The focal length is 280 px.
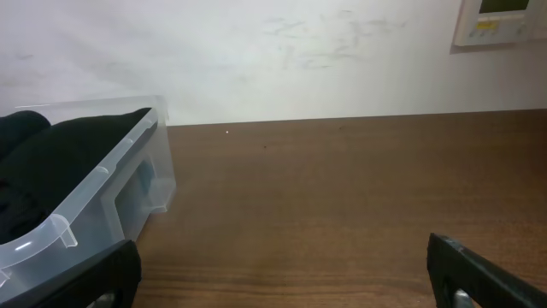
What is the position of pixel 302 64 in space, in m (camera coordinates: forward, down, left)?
(0.564, -0.179, -0.063)

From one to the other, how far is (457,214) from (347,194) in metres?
0.13

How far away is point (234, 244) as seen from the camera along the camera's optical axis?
12.54 inches

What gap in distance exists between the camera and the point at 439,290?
0.271 feet

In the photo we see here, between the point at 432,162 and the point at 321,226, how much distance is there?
0.772 feet

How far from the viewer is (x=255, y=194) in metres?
0.40

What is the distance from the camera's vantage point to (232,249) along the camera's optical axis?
1.025 ft

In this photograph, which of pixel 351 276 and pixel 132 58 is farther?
pixel 132 58

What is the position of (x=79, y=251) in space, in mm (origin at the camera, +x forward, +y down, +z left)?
(204, 74, 143)

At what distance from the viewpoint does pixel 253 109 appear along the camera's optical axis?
0.62 m

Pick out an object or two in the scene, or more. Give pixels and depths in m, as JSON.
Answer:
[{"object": "wall panel", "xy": [500, 21], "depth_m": 0.496}, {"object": "container", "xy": [103, 172], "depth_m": 0.222}]

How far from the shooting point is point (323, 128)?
57.6cm

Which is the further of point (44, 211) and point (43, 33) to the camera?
point (43, 33)

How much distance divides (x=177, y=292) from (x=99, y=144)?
163 millimetres

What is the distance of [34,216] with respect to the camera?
19.6 cm

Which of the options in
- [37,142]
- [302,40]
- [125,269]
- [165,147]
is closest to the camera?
[125,269]

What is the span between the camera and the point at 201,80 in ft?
1.94

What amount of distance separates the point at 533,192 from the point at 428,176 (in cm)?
12.5
